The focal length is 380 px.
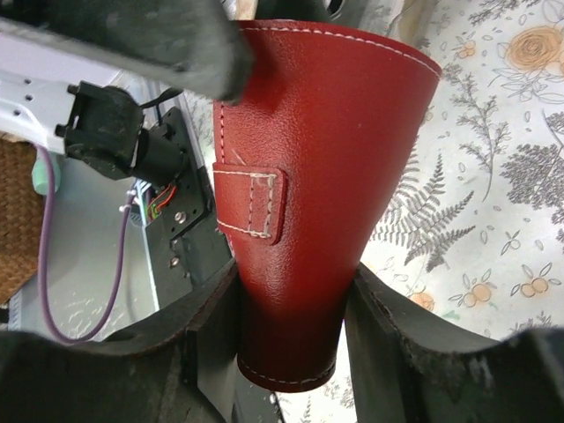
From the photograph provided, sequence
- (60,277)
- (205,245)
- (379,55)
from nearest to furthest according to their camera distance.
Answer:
(379,55) → (205,245) → (60,277)

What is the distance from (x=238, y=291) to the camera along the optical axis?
0.388 ft

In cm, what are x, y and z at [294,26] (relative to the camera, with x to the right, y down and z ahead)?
(0.3, -4.5, 9.3)

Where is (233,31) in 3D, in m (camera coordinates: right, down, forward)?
(-0.012, -0.043, 0.091)

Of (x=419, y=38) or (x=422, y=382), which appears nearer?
(x=422, y=382)

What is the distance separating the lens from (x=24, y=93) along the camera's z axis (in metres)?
0.379

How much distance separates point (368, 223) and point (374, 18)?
0.357 metres

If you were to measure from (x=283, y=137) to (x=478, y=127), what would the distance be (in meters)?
0.262

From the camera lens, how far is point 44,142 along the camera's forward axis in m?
0.394

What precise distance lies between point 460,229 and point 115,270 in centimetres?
45.4

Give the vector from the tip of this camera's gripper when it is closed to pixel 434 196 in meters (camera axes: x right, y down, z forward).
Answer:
(0.120, -0.032, 0.158)

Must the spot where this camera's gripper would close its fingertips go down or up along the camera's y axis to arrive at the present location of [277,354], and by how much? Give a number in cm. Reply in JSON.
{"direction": "down", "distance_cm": 2.6}

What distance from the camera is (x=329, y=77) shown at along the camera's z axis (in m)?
0.094

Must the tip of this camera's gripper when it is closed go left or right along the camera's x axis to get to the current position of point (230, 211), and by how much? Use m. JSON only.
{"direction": "left", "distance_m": 0.020}

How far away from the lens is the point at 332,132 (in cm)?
9.8

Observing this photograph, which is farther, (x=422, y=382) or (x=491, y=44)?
(x=491, y=44)

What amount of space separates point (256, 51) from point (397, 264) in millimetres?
251

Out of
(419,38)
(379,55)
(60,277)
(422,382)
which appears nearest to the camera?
(422,382)

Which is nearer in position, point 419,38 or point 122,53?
point 122,53

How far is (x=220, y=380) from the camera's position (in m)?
0.091

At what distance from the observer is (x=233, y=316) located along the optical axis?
0.354 feet

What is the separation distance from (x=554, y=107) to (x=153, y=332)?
1.043 feet

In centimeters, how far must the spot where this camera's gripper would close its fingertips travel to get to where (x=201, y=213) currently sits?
32.6

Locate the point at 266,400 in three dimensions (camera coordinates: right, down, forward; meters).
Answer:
(-0.014, 0.172, 0.344)

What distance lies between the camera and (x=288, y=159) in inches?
3.96

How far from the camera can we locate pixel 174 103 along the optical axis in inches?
22.79

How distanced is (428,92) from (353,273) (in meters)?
0.058
